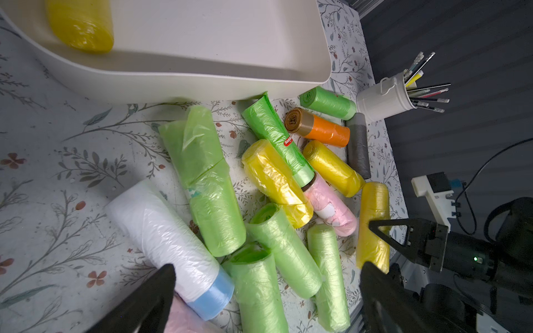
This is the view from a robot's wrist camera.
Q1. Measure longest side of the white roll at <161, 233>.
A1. Roughly 0.144 metres.

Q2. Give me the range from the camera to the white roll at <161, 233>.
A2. Roughly 0.170 metres.

